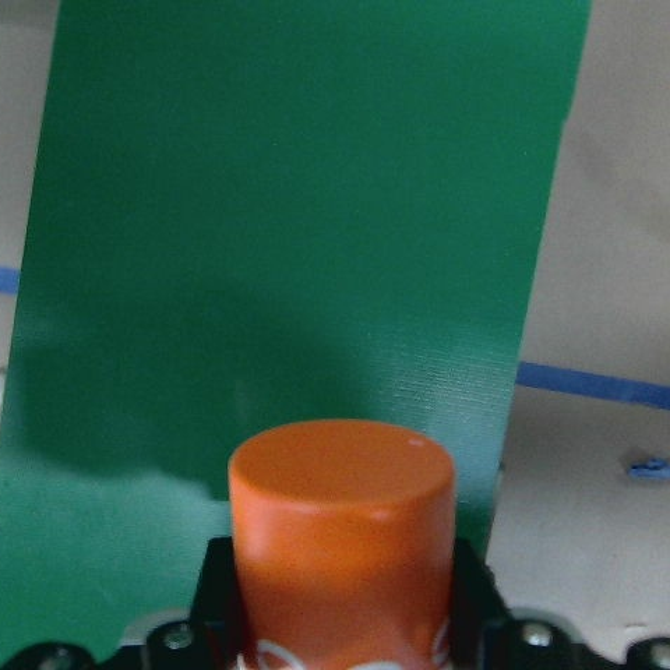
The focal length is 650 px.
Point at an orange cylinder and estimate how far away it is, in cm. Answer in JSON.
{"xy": [342, 503], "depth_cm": 12.0}
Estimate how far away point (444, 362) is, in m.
0.19
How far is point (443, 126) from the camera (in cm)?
18.4
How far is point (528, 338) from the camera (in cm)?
26.9
